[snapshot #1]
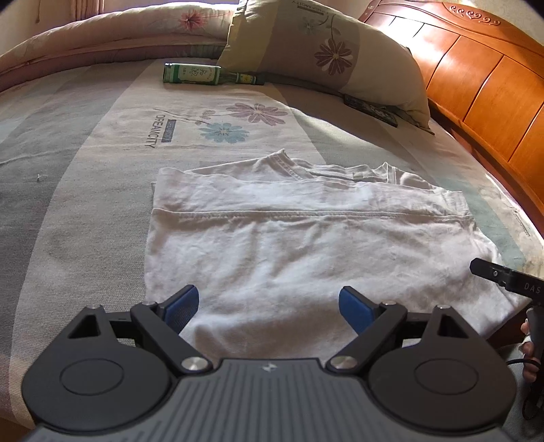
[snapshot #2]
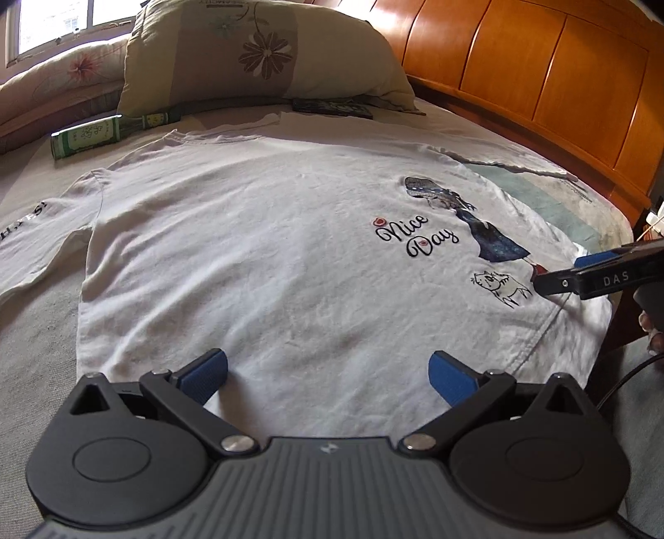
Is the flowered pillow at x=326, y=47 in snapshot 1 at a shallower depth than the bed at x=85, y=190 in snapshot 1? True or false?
False.
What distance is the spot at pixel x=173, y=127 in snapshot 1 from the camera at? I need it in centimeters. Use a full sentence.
The spot at pixel x=173, y=127 in snapshot 1 has a depth from the camera of 34.4 cm.
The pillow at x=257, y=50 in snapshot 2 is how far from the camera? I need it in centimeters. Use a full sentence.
The camera sees the pillow at x=257, y=50 in snapshot 2 at a depth of 46.2 cm.
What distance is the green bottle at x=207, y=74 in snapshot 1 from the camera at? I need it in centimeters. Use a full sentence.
The distance from the camera to the green bottle at x=207, y=74 in snapshot 1 is 48.7 cm.
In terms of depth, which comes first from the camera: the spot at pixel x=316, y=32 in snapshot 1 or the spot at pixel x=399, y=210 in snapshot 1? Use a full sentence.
When the spot at pixel x=316, y=32 in snapshot 1 and the spot at pixel x=399, y=210 in snapshot 1 are compared by distance to the camera, the closer is the spot at pixel x=399, y=210 in snapshot 1.
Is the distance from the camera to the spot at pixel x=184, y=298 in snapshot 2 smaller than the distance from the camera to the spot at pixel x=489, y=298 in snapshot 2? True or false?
True.
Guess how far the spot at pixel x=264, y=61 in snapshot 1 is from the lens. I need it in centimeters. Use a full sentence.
Looking through the camera, the spot at pixel x=264, y=61 in snapshot 1 is about 53.5 cm away.
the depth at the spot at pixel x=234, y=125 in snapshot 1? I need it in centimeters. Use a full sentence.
The distance from the camera to the spot at pixel x=234, y=125 in snapshot 1 is 38.0 cm.
